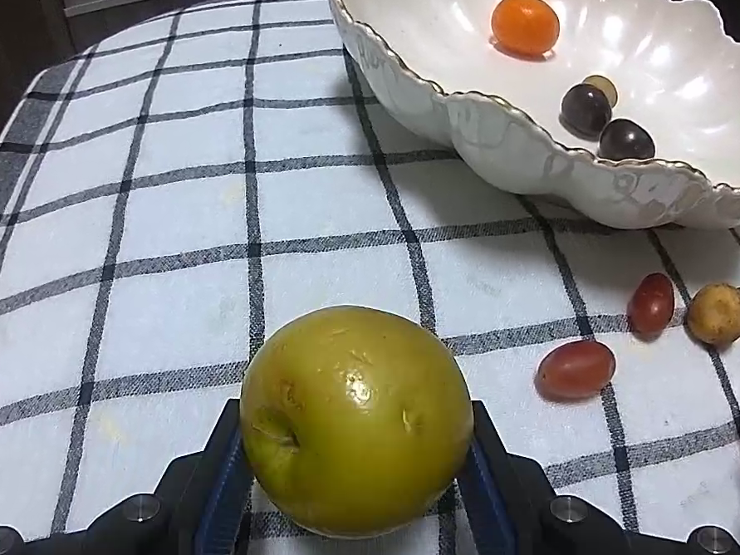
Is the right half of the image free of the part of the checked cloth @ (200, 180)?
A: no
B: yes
B
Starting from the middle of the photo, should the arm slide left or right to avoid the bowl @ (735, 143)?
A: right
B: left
B
